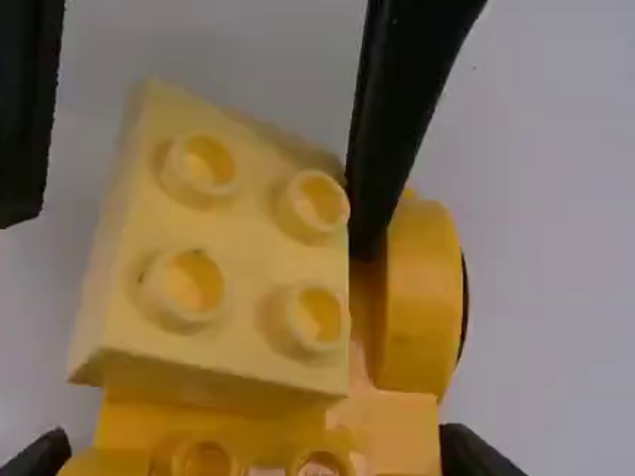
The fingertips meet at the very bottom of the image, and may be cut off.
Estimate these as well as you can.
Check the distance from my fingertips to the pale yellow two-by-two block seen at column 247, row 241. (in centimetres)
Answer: 4.2
